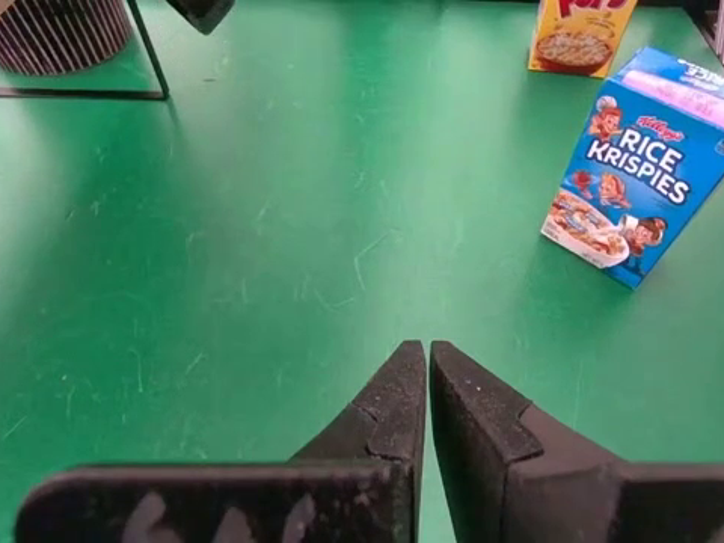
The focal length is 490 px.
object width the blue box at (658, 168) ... 7 centimetres
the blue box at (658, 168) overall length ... 13 centimetres
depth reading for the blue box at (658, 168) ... 25 centimetres
